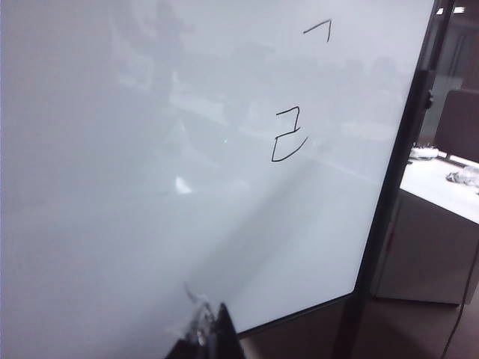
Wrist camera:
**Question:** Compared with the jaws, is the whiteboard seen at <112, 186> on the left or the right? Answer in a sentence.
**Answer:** For alignment with the whiteboard seen at <112, 186>, the direction of travel is left.

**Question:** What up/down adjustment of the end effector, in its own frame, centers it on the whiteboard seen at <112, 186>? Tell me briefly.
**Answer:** It's 0.114 meters down in the gripper's frame.

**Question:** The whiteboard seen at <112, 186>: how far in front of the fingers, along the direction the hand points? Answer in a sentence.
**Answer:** Only counting the approach direction, the whiteboard seen at <112, 186> is forward of the fingertip plane by 0.268 meters.

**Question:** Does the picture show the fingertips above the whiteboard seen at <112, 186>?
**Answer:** No.

